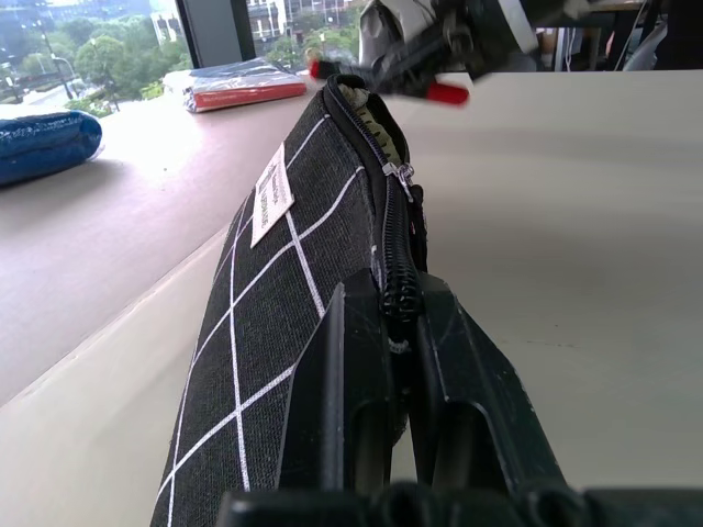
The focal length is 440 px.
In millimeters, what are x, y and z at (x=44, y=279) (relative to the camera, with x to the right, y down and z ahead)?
(-186, 8, 262)

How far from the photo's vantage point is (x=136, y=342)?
8.20 inches

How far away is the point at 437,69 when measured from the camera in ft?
0.837

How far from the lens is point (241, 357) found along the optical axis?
0.454 ft

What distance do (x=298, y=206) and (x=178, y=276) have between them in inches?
5.10

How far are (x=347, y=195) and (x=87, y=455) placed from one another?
0.442ft

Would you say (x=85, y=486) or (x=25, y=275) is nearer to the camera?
(x=85, y=486)

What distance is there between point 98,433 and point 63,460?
0.044ft

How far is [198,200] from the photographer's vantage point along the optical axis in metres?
0.342

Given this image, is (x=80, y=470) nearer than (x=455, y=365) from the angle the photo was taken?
No

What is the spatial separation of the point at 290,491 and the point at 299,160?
0.139m

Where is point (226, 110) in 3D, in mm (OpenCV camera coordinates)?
(-162, -208, 574)

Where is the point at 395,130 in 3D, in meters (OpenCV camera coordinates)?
(0.018, -0.053, 0.168)

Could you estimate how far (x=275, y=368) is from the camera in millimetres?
122

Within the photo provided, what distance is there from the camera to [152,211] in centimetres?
33.2

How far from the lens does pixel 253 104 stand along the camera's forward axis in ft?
1.917

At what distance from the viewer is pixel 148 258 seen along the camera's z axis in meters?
0.273

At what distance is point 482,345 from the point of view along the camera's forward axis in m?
0.069

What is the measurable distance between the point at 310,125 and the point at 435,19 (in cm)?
12.1

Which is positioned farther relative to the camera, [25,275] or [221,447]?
[25,275]

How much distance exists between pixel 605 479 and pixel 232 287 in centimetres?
14.5

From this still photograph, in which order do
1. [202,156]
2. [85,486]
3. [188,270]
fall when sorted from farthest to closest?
[202,156] → [188,270] → [85,486]

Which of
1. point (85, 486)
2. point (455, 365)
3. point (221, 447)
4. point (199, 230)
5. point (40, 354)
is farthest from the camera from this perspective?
point (199, 230)
